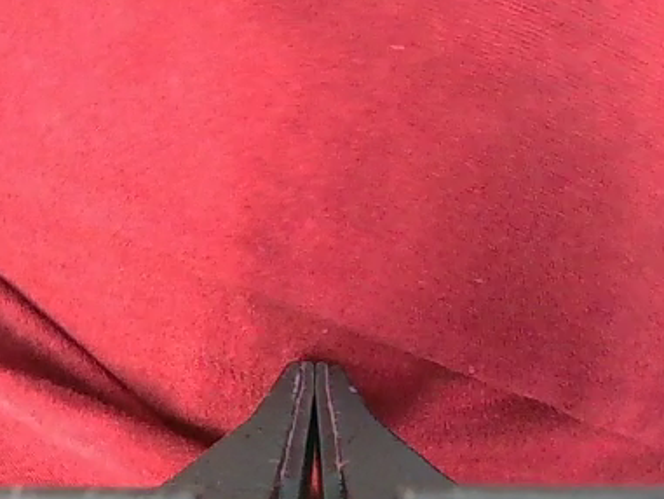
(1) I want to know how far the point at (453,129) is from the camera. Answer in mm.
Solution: It's roughly 124 millimeters from the lens.
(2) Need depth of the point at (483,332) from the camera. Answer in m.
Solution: 0.128 meters or so.
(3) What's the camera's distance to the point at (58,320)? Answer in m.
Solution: Approximately 0.153 meters.
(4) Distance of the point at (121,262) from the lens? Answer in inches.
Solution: 5.7 inches, roughly.
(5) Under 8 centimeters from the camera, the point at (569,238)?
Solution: No
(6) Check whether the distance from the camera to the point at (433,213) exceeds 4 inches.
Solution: Yes
